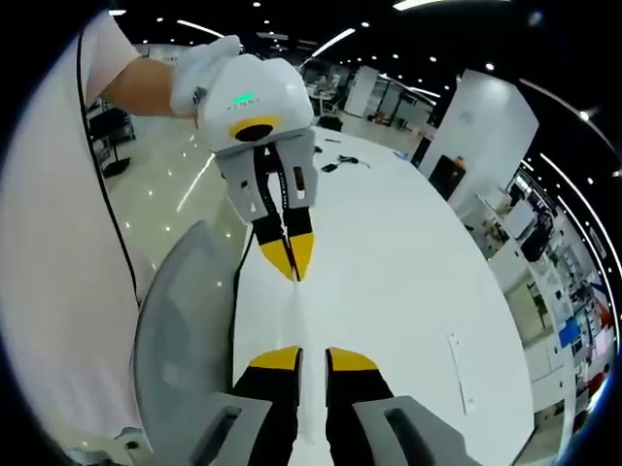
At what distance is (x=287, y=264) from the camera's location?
17.8 cm

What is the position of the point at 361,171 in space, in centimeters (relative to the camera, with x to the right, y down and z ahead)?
(26.6, -42.2, 103.8)

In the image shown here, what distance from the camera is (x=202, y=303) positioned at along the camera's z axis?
346 millimetres

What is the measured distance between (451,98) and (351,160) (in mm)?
3172

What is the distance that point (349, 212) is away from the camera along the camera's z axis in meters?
0.737

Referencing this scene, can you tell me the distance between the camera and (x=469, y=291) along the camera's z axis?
0.635 m

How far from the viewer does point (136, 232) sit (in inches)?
53.20

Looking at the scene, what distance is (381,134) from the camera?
4.692 metres

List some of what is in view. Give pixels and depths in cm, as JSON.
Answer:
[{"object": "bag", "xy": [304, 316], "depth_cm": 43.2}]

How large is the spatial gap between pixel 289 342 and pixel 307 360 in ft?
0.174

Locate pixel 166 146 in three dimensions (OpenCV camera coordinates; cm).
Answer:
(-238.9, -169.7, 244.0)

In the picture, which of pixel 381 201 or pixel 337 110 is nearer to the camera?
pixel 381 201

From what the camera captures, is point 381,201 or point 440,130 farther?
point 440,130

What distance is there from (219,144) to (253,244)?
17.26 inches

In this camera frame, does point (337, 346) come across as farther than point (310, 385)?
Yes

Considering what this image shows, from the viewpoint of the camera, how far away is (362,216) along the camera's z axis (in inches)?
29.06

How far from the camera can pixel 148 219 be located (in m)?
1.486

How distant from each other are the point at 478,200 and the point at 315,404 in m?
3.000
